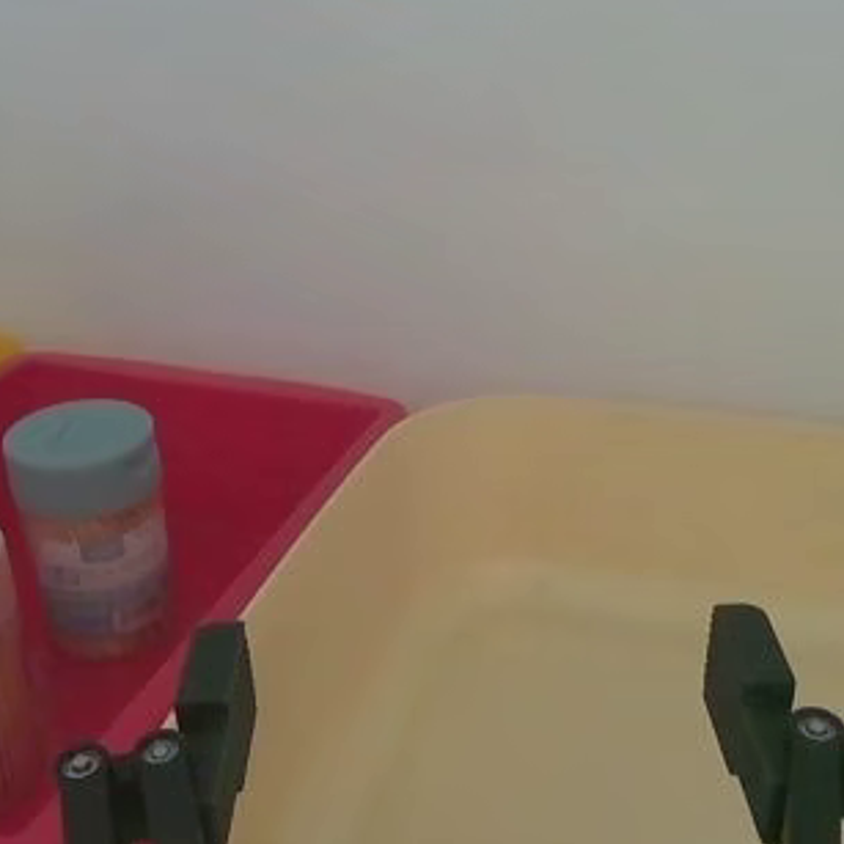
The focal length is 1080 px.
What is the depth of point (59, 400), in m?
0.447
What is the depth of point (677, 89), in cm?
37.3
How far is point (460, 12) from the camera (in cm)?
38.4
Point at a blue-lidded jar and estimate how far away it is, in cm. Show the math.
Location: (81, 457)
Edge pixels: (71, 401), (116, 656)
Apparent size = sqrt((116 - 71)^2 + (656 - 401)^2) = 259 px
Real size ≈ 8.9 cm
Distance = focal length * real size / apparent size = 1080 * 8.9 / 259 = 37.1 cm
